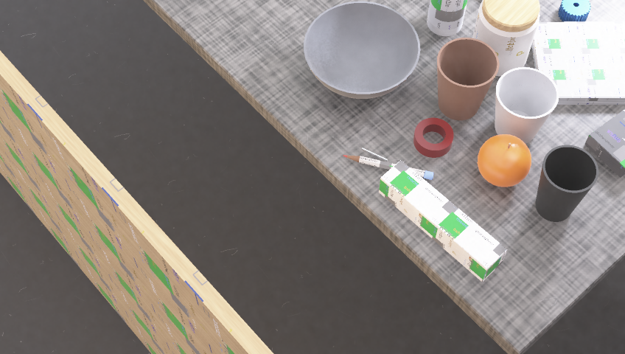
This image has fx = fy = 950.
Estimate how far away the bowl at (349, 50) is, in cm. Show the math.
Actual size: about 16.5 cm
Edge pixels: (304, 50), (419, 50)
Size in pixels = 419 - 304 = 115 px
Depth = focal length * actual size / size in pixels = 950 * 16.5 / 115 = 136.3 cm
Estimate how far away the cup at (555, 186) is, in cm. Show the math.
Actual size: about 10.4 cm
Edge pixels: (537, 210), (585, 150)
Size in pixels = sqrt((585 - 537)^2 + (210 - 150)^2) = 77 px
Depth = focal length * actual size / size in pixels = 950 * 10.4 / 77 = 128.3 cm
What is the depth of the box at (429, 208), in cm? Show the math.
Actual size: about 18.8 cm
Edge pixels: (387, 172), (496, 267)
Size in pixels = sqrt((496 - 387)^2 + (267 - 172)^2) = 145 px
Depth = focal length * actual size / size in pixels = 950 * 18.8 / 145 = 123.2 cm
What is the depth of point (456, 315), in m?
1.844
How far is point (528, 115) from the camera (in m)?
1.348
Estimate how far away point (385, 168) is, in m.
1.303
